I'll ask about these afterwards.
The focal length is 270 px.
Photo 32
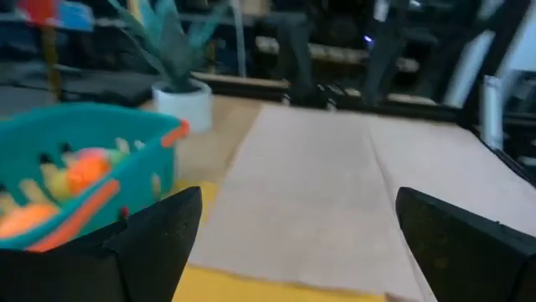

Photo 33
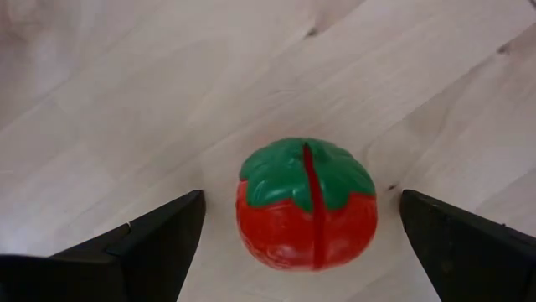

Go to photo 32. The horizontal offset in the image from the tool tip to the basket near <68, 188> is 0.228 metres left.
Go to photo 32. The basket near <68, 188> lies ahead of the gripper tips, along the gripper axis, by 0.161 metres.
